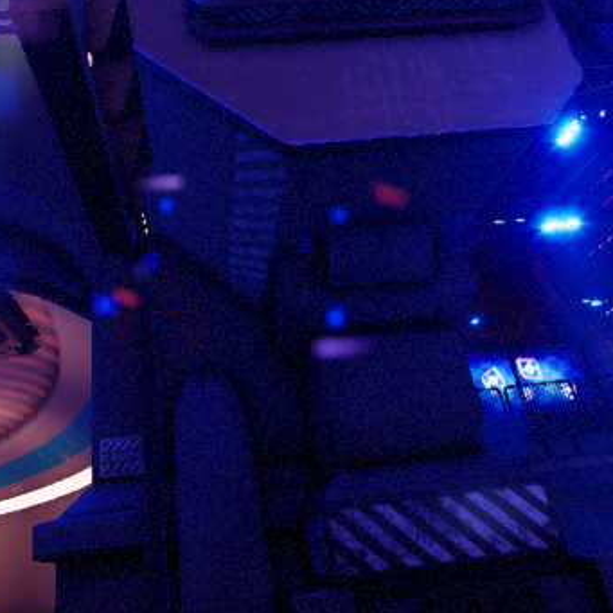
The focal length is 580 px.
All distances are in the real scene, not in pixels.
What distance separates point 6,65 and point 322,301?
992 cm

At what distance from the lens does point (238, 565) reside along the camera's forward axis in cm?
769

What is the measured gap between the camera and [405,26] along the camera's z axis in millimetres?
6871

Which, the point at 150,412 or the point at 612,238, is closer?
the point at 150,412

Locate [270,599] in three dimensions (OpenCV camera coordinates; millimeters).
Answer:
(-525, 3722, 7783)

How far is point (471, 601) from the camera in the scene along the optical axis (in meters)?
6.87

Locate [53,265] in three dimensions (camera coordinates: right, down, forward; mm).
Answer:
(-6229, -1031, 13367)

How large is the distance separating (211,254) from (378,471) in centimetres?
465

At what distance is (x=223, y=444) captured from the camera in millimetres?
8862

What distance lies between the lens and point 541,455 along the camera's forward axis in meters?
19.7

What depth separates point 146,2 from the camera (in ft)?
22.6

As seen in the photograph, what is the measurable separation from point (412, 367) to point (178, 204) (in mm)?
4536

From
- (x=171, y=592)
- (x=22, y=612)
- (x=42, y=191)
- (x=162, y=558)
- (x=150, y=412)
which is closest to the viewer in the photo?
(x=162, y=558)

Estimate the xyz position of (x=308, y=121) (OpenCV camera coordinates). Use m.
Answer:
(-0.01, -2.14, 6.47)

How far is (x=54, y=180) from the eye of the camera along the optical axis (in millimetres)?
11382

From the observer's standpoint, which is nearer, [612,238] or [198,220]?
[198,220]

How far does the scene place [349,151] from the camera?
6732mm

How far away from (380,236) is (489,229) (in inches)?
186

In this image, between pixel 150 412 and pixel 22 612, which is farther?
pixel 22 612

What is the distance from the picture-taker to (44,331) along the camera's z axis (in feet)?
69.1

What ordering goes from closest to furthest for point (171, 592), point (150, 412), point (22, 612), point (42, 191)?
1. point (150, 412)
2. point (171, 592)
3. point (42, 191)
4. point (22, 612)

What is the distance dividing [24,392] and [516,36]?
91.0ft

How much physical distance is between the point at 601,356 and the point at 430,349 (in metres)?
22.4
